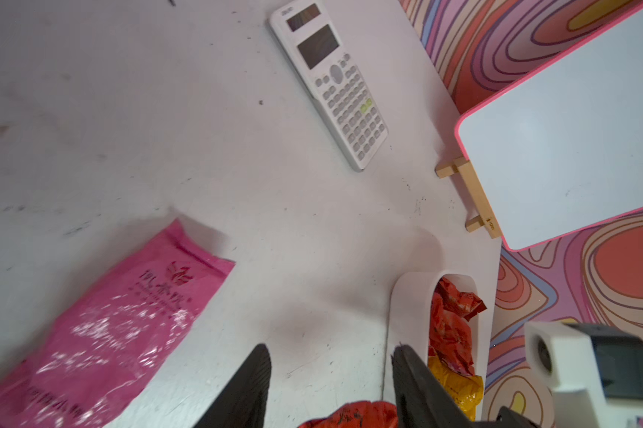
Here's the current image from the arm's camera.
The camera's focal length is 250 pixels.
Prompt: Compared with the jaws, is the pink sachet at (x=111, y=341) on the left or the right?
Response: Left.

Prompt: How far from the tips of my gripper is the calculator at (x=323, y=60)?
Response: 26.6 centimeters.

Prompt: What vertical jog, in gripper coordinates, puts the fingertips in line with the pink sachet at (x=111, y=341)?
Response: 3.1 centimeters down.

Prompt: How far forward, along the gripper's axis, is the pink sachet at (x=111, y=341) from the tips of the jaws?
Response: 3.2 centimeters.

